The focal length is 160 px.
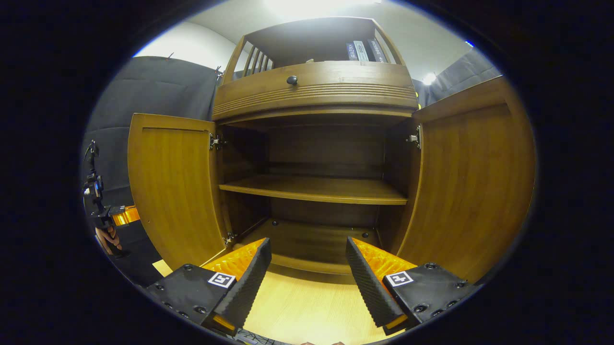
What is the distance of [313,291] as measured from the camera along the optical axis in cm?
37.8

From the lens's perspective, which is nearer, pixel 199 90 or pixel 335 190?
pixel 335 190

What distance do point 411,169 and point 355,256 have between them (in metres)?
0.27

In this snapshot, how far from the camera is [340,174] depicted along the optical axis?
61.2cm

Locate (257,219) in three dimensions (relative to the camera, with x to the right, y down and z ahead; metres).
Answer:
(-0.224, 0.218, 0.633)

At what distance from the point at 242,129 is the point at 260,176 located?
0.712 feet

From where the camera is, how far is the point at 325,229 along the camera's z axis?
658mm

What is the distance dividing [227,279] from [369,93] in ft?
1.22

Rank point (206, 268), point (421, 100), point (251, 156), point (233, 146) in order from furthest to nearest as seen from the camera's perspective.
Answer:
point (421, 100) > point (251, 156) > point (233, 146) > point (206, 268)

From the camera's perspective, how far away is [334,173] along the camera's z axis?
24.36 inches

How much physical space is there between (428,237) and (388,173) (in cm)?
34.1

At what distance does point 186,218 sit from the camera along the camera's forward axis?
0.983 feet

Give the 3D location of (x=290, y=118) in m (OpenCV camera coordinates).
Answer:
(-0.045, -0.171, 0.371)

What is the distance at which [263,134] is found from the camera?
2.034ft

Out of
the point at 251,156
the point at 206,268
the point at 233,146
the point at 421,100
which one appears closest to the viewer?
the point at 206,268

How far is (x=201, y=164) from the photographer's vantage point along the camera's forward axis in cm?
34.8

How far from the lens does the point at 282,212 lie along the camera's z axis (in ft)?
2.42

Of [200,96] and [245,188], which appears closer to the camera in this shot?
[245,188]

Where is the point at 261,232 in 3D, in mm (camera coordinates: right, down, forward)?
(-200, 273, 598)

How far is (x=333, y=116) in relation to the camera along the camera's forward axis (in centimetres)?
34.6

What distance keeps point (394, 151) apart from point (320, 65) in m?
0.35

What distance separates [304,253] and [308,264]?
0.207 ft

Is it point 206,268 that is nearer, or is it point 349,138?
point 206,268
